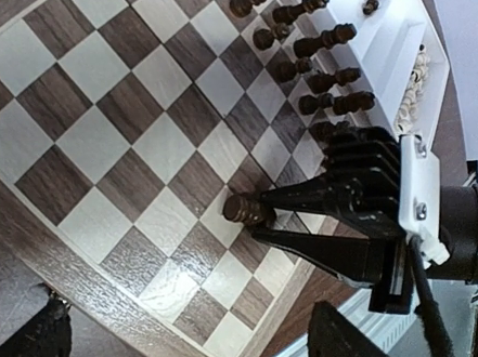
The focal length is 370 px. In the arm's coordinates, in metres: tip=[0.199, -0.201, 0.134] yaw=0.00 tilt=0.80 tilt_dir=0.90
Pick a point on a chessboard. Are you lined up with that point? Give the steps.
Chessboard: at (93, 111)
Going straight down, the gripper lands at: (87, 263)
Offset right in the picture ≈ 0.001 m
Offset up in the picture ≈ 0.080 m
Picture right, in the arm's axes = (cos(yaw), sin(yaw)) = (cos(0.00), sin(0.00)) = (1.000, 0.000)
Picture up, in the arm's axes = (-sin(yaw), cos(yaw)) = (0.000, 1.000)
Move = offset right × picture right + offset up × picture up = 0.001 × (1.000, 0.000) + 0.080 × (0.000, 1.000) = (0.001, 0.080) m
Target = tip + move = (0.199, -0.201) + (0.001, 0.080) = (0.200, -0.121) m
Distance to move = √(0.001² + 0.080²) = 0.080 m
Lined up (within 0.02 m)? 0.080 ≥ 0.02, so no
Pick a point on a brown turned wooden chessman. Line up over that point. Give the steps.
Brown turned wooden chessman: at (341, 34)
Going straight down, the gripper lands at: (87, 263)
Offset right in the picture ≈ 0.164 m
Offset up in the picture ≈ 0.151 m
Picture right, in the arm's axes = (cos(yaw), sin(yaw)) = (cos(0.00), sin(0.00)) = (1.000, 0.000)
Picture up, in the arm's axes = (-sin(yaw), cos(yaw)) = (0.000, 1.000)
Move = offset right × picture right + offset up × picture up = 0.164 × (1.000, 0.000) + 0.151 × (0.000, 1.000) = (0.164, 0.151) m
Target = tip + move = (0.199, -0.201) + (0.164, 0.151) = (0.363, -0.050) m
Distance to move = √(0.164² + 0.151²) = 0.223 m
Lined up to begin with (within 0.02 m)? 0.223 ≥ 0.02, so no
